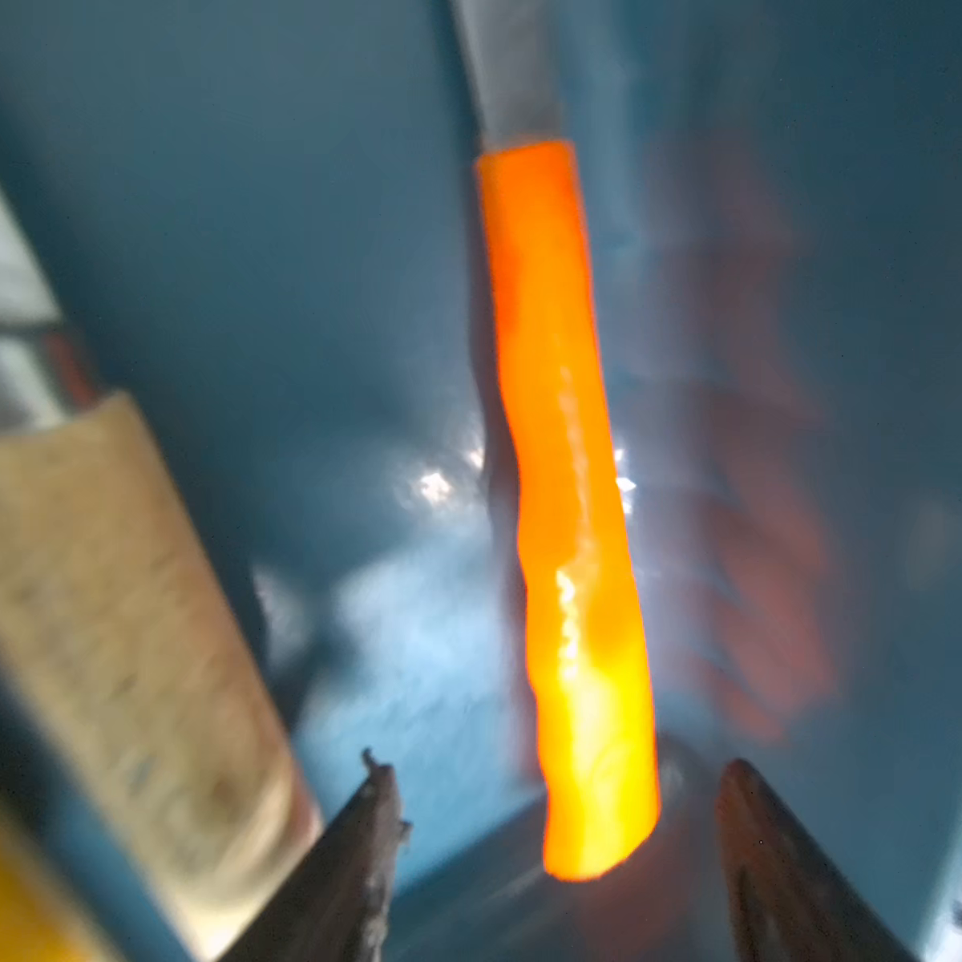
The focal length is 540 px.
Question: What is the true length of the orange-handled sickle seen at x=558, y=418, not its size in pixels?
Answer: Approx. 140 millimetres

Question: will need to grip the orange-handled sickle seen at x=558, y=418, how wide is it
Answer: Approx. 19 millimetres

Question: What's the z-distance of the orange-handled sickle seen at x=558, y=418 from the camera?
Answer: Approx. 89 millimetres

